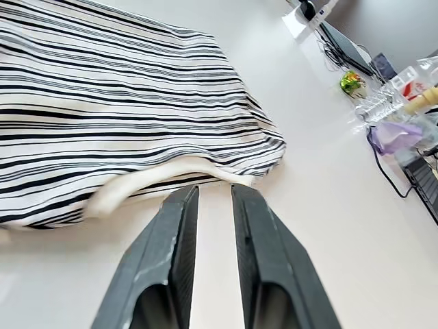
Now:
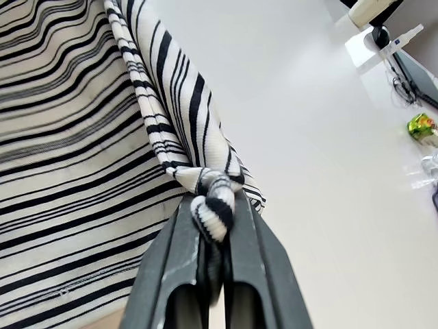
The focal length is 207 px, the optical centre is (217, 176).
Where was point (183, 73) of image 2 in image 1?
moved
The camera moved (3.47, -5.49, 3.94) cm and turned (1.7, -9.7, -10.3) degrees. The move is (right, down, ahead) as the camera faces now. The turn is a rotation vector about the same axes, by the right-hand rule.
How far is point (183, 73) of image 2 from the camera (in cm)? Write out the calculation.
Match in image 1: it moved, so can't triangulate
Depth ≈ 9.7 cm
